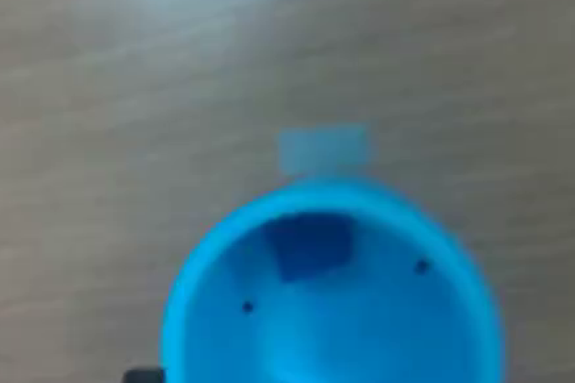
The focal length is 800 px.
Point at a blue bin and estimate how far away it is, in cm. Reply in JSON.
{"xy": [329, 304], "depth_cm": 30.8}
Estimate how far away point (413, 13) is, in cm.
29.6
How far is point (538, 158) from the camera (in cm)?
29.4
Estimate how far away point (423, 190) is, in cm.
30.2
